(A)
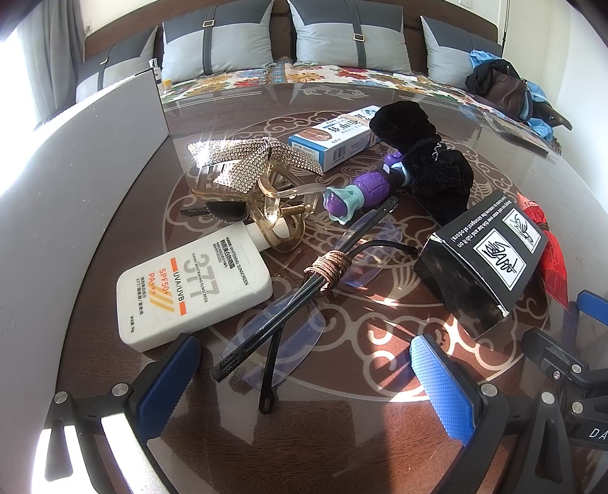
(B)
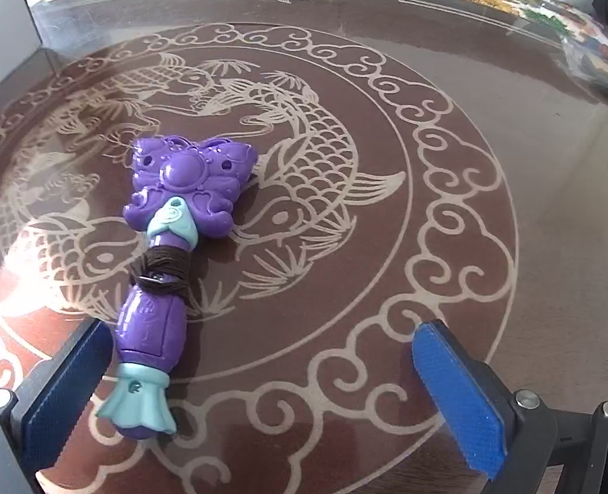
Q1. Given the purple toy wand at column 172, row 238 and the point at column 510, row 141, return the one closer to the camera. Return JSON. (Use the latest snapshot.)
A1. {"result": "purple toy wand at column 172, row 238"}

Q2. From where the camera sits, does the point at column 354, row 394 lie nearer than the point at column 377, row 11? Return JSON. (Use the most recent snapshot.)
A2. {"result": true}

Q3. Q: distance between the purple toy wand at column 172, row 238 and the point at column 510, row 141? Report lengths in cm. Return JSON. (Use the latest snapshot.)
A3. {"result_cm": 18.6}

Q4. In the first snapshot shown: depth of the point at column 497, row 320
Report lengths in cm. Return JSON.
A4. {"result_cm": 8.9}

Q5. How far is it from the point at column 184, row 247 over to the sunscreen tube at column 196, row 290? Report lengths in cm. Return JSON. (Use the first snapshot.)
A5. {"result_cm": 3.2}

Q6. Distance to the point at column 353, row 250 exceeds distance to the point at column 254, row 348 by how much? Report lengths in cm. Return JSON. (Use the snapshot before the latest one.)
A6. {"result_cm": 3.3}

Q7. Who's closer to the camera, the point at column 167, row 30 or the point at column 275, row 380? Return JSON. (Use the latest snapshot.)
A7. {"result": "point at column 275, row 380"}

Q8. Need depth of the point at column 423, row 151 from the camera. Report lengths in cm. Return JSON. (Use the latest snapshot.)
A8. {"result_cm": 16.9}

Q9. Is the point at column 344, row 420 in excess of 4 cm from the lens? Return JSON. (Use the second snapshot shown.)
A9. {"result": true}

